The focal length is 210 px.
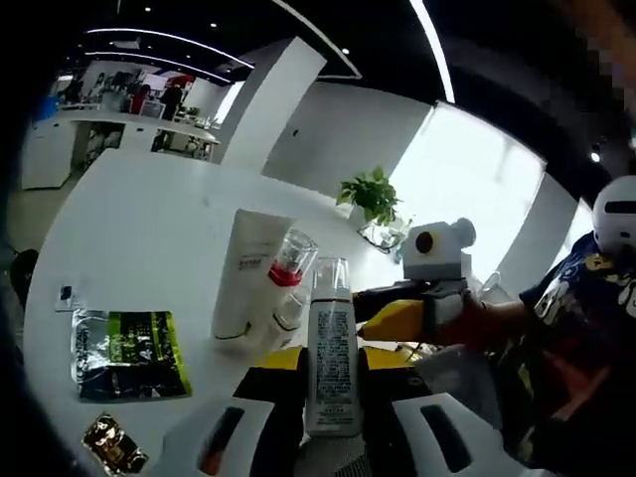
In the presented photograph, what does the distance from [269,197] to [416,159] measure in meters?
2.083

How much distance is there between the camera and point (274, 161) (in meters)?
3.356

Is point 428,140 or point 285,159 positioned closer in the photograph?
point 428,140

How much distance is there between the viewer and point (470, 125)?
176.7 centimetres

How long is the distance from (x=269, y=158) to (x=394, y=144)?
7.126 feet

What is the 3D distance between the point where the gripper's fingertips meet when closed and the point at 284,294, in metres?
0.097

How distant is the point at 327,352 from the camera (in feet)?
0.336

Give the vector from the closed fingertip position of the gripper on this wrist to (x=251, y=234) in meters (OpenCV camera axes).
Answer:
(-0.058, -0.064, 0.036)

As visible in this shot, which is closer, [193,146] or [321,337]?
[321,337]

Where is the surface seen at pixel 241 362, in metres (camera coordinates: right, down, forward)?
(-0.108, 0.141, 0.222)

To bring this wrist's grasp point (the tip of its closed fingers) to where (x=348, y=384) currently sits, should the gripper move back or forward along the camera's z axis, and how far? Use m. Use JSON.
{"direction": "back", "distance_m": 0.040}

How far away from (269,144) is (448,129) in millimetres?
2395

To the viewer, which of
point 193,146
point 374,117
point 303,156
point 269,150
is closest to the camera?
point 374,117

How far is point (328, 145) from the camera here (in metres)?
2.845

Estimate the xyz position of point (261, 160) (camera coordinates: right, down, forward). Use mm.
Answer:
(-938, -1287, 2698)

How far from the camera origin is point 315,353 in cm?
10.2

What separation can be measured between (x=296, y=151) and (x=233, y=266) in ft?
11.235

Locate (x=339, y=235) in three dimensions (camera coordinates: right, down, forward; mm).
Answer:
(52, -68, 917)

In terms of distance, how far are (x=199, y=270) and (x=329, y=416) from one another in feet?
1.087

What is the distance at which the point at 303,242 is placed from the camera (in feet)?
0.701

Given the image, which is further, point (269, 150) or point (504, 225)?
point (269, 150)

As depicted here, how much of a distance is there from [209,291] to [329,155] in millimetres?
2946

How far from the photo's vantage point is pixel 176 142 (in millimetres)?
3163

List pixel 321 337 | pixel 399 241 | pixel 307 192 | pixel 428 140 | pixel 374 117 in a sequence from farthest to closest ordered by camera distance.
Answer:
pixel 374 117, pixel 428 140, pixel 307 192, pixel 399 241, pixel 321 337

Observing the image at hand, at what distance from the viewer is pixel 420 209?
2.237 metres

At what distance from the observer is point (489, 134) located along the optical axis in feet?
5.387

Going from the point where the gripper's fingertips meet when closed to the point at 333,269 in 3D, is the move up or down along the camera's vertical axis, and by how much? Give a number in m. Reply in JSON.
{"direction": "up", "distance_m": 0.037}
